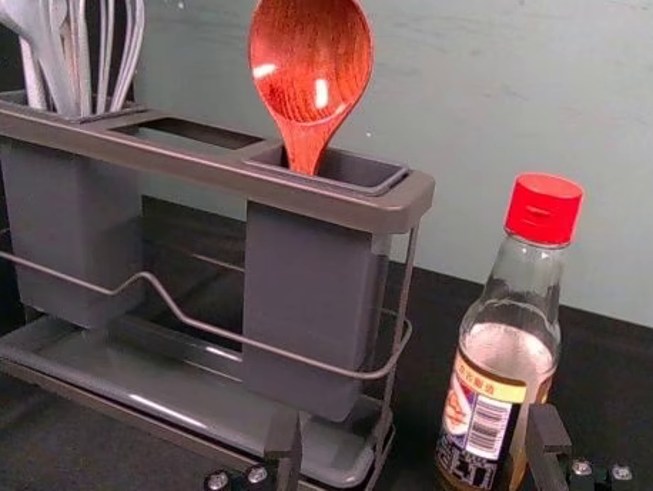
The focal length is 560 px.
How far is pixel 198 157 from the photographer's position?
0.242m

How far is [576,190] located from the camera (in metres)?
0.225

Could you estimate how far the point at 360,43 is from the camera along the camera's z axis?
25.2 cm

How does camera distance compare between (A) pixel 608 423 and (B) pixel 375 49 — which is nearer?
(A) pixel 608 423

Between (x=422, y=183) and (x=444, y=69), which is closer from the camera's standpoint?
(x=422, y=183)

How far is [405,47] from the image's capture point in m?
0.751

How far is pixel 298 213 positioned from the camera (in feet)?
0.779

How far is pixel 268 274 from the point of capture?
0.258 metres

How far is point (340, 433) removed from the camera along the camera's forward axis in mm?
296

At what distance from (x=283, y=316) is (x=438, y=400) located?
156 mm

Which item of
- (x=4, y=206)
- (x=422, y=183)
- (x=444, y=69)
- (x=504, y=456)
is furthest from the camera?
(x=444, y=69)

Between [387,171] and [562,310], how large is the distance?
296 mm

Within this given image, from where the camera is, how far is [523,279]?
23.7cm

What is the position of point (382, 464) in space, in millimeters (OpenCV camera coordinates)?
(31, 120, 312)

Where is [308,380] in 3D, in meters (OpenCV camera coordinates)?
(-0.008, 0.064, 0.272)

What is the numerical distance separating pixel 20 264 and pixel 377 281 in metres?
0.207

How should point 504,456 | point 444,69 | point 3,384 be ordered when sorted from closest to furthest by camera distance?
point 504,456 < point 3,384 < point 444,69

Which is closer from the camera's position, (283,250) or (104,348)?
(283,250)

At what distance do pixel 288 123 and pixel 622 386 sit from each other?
304 millimetres

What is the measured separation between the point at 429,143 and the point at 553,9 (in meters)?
0.237

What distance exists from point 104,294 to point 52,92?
112mm

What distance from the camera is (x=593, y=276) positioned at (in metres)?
0.767

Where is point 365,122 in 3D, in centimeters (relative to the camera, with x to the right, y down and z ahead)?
(5.8, -18.1, 81.2)
